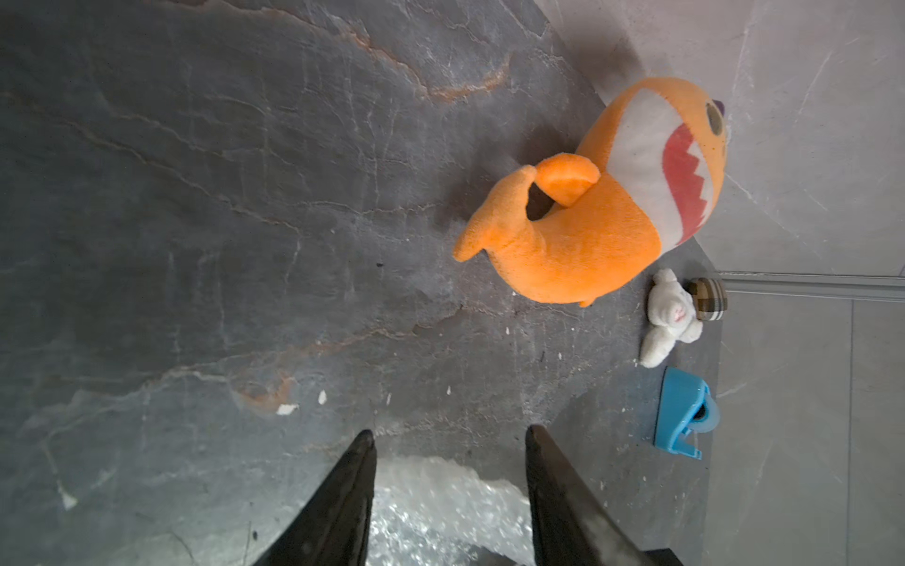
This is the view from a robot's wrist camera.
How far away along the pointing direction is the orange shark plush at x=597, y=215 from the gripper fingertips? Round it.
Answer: 12 cm ahead.
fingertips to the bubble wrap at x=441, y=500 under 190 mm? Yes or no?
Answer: Yes.
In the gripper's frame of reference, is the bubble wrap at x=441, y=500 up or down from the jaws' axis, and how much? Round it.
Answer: In the gripper's frame, the vertical correction needed to align with the bubble wrap at x=441, y=500 is 10 cm down.
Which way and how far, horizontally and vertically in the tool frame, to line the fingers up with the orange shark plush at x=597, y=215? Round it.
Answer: In the gripper's own frame, pointing the fingers straight at the orange shark plush at x=597, y=215 calls for a shift of 9 cm to the right and 3 cm up.
